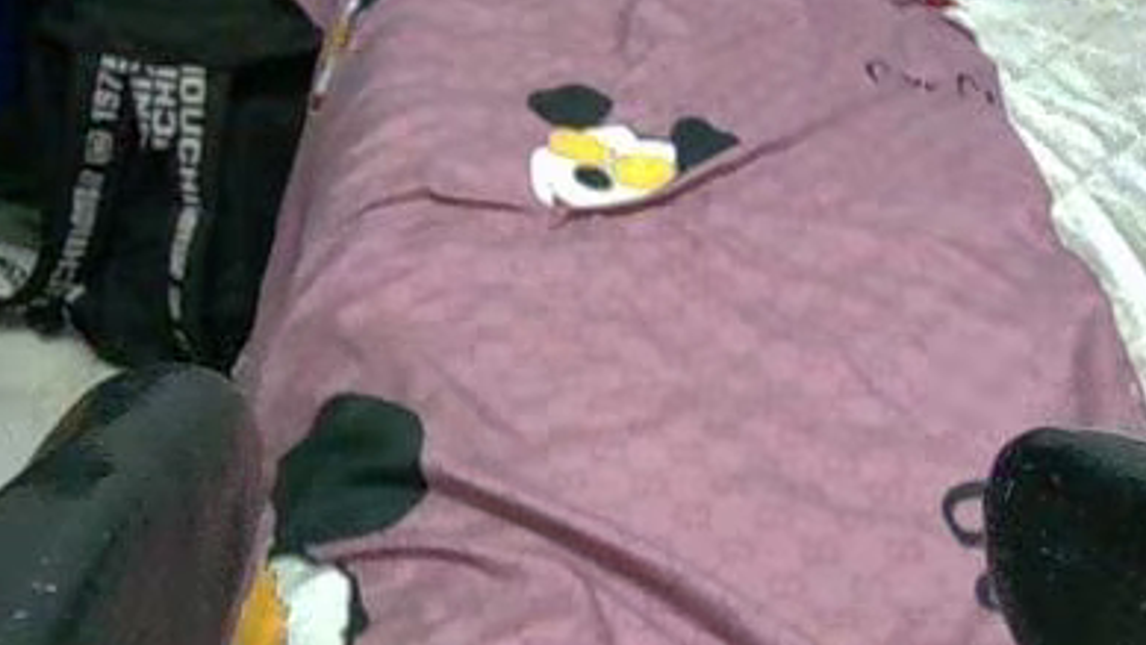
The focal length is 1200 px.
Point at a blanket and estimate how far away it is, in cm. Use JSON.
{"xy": [699, 443], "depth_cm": 54.8}
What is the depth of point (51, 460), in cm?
7.8
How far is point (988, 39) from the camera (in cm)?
91.8
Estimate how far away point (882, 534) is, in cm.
51.4
